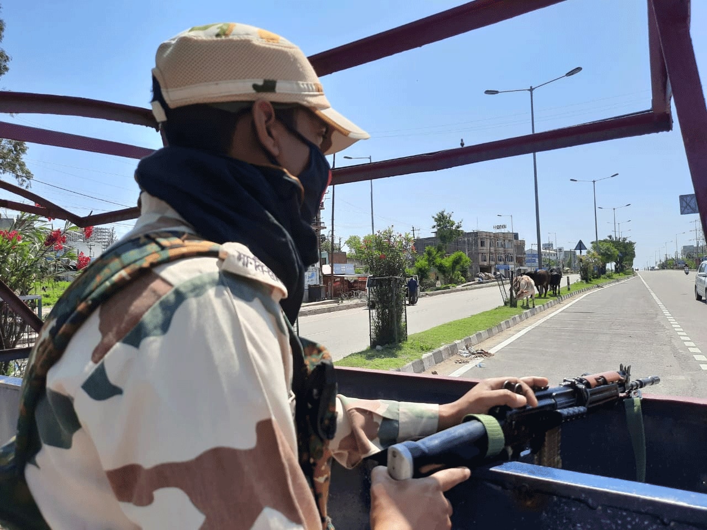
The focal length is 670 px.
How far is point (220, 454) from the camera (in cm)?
62.3
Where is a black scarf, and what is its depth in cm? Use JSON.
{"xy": [237, 209], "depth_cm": 77.8}
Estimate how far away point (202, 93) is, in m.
0.797
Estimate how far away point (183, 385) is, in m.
0.630
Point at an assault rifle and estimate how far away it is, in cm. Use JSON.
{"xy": [515, 424], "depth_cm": 115.0}
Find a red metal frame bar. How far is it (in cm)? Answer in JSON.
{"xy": [510, 147], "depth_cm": 149.1}
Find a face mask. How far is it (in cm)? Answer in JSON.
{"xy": [314, 182], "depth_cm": 91.8}
